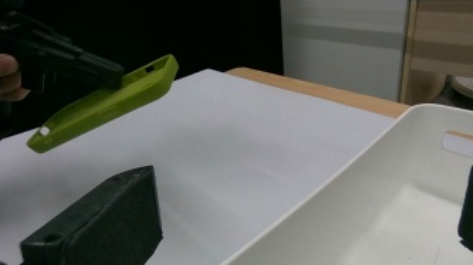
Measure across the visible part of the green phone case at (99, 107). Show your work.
True size ≈ 15.7 cm
Endpoints: (27, 144), (177, 69)
Apparent size = √((177 − 27)² + (144 − 69)²) = 168 px
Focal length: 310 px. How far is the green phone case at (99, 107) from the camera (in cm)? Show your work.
Depth = focal length × true size ÷ apparent size = 310 × 15.7 ÷ 168 = 29.0 cm
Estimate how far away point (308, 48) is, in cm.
169.3
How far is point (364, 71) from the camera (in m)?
1.594
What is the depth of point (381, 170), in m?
0.265
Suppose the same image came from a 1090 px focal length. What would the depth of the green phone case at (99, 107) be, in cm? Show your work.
Depth = focal length × true size ÷ apparent size = 1090 × 15.7 ÷ 168 = 101.9 cm
